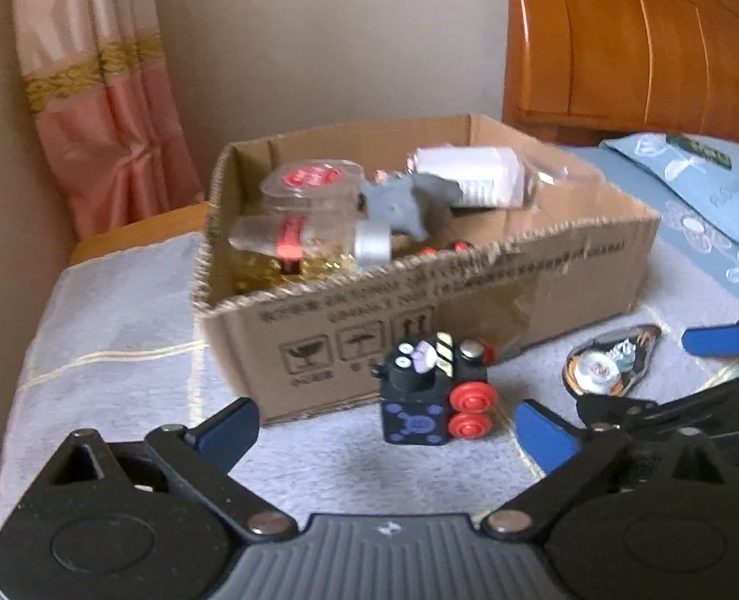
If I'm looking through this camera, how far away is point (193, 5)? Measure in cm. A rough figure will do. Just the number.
63
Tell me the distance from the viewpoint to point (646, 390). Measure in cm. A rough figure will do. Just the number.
19
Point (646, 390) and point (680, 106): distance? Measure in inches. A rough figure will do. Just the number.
40
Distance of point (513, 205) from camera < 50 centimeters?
Yes.
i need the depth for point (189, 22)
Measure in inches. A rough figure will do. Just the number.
26
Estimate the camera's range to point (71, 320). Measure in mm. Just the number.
261
